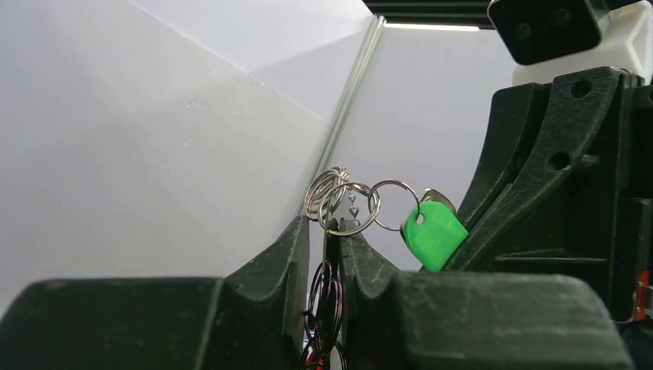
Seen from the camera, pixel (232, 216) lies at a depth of 0.86 m.
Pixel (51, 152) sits 0.54 m from the camera.
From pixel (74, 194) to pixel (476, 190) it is 0.67 m.
